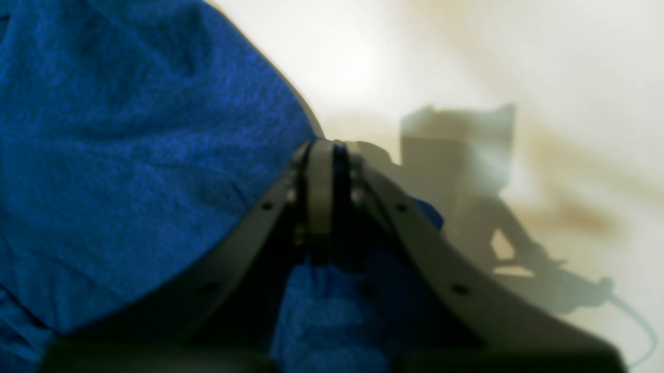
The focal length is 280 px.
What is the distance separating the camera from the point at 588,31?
0.310ft

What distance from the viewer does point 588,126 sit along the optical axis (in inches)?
4.04

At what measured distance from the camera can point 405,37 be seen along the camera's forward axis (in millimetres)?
107

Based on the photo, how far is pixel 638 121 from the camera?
0.10 meters

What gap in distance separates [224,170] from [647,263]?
7.30 inches

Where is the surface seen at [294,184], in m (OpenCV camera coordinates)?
(-0.012, -0.001, 0.093)

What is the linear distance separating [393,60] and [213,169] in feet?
0.30

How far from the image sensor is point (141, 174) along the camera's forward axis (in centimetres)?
13.9

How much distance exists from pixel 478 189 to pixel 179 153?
136mm

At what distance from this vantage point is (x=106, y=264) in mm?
161

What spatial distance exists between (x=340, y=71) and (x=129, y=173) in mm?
114

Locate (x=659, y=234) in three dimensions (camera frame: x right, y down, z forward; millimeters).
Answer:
(129, 19, 110)

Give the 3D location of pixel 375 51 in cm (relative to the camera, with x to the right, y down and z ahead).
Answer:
(1.7, -5.3, 11.1)

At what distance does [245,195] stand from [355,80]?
71 mm

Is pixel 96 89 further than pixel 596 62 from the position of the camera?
Yes

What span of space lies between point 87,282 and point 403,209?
196 millimetres

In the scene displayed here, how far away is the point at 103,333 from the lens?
0.153 ft

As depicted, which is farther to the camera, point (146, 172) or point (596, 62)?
point (146, 172)

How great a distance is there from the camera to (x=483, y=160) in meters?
0.12

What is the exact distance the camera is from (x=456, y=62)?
10.6cm
